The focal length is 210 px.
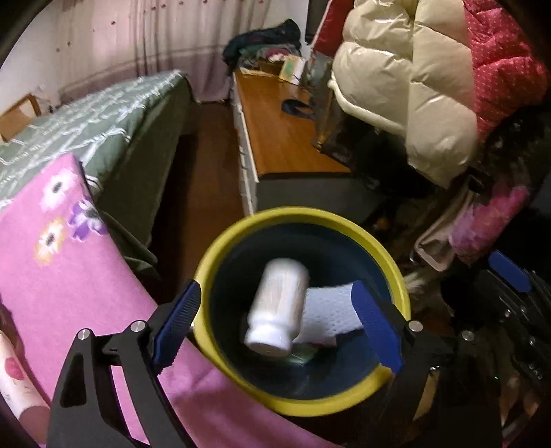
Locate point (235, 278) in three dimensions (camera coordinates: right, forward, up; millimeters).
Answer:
(-47, 253, -64)

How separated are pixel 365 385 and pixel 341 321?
0.125m

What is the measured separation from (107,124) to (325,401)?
1126mm

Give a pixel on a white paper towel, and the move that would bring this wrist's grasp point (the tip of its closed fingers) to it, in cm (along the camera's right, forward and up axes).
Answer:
(331, 314), offset (8.4, 14.9, -9.1)

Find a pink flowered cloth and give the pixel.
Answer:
(52, 258)

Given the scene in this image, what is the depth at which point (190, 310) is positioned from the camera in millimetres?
93

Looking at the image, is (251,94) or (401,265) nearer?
(401,265)

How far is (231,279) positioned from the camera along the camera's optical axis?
0.244 m

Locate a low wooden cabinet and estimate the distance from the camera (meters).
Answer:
(282, 138), 0.644 meters

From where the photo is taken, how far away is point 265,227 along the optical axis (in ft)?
0.850

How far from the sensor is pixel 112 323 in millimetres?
112

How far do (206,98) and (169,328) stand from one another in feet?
9.267

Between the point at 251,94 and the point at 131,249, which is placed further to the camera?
the point at 251,94

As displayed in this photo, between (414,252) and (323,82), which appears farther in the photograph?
(323,82)

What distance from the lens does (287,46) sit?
4.540 ft

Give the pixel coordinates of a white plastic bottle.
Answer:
[279,308]

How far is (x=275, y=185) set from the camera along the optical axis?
0.545 m

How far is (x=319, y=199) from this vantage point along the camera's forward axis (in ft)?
2.004

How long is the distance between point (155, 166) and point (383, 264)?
990 millimetres

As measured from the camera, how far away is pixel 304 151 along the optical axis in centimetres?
60.0

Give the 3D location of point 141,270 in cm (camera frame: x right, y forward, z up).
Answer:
(-41.0, 56.0, -13.4)
